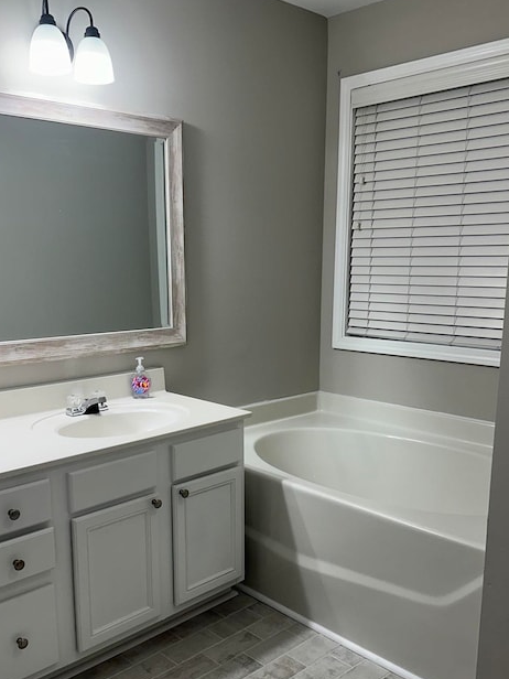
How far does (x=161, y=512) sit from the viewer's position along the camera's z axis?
2.13 metres

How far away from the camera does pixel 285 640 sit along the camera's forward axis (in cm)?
225

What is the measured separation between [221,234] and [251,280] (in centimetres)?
27

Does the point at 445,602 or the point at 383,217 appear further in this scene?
the point at 383,217

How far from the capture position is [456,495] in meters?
2.81

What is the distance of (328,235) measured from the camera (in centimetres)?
333

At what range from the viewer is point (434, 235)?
116 inches

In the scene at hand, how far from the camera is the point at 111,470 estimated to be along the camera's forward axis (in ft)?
6.47

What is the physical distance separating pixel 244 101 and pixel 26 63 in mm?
987

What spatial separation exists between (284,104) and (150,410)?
156 cm

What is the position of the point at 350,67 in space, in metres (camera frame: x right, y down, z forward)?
(0.44, -1.24, 3.16)

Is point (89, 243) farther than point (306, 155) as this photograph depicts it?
No

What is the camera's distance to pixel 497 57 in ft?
8.78

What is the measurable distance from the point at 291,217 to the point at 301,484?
4.44 ft

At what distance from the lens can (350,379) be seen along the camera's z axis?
3300 mm

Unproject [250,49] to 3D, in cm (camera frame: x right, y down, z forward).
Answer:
(-2, -122, 292)

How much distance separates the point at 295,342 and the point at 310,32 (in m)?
1.41

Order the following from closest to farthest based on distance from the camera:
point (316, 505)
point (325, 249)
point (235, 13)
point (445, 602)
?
point (445, 602)
point (316, 505)
point (235, 13)
point (325, 249)

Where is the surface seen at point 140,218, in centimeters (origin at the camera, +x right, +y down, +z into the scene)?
(-44, -46, 261)

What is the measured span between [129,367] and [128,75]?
1085mm

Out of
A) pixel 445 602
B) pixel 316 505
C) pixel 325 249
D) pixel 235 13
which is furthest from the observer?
pixel 325 249

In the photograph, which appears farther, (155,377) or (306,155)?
(306,155)

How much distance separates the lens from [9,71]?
7.23ft
